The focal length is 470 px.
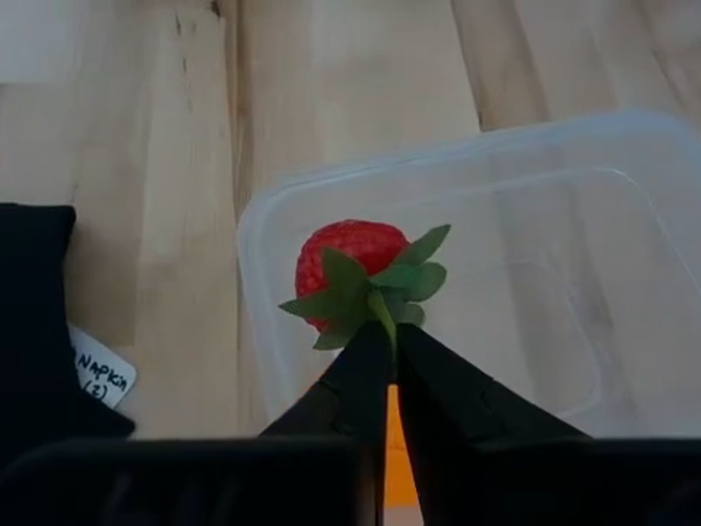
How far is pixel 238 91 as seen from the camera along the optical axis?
27.3 cm

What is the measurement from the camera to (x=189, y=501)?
0.035 metres

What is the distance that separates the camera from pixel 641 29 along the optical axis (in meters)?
0.324

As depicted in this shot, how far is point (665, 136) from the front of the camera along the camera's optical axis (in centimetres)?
28.9

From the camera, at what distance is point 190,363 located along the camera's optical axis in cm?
21.0

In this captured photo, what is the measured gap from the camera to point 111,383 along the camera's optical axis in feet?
0.664

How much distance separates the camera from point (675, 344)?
0.235 m

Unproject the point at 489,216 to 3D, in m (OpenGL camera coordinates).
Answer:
(0.074, 0.025, -0.253)

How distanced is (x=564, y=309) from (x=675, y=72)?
198 mm

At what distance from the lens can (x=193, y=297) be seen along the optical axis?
0.730 ft

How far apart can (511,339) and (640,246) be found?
0.096 m

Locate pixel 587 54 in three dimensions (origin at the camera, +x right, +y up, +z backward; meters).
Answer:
(0.156, 0.137, -0.310)

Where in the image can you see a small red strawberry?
[346, 263]

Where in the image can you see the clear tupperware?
(638,139)

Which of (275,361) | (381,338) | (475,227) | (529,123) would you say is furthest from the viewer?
(529,123)

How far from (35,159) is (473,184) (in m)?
0.233

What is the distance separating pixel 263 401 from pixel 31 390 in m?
0.094

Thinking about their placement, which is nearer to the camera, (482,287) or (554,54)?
(482,287)

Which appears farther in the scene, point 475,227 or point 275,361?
point 475,227
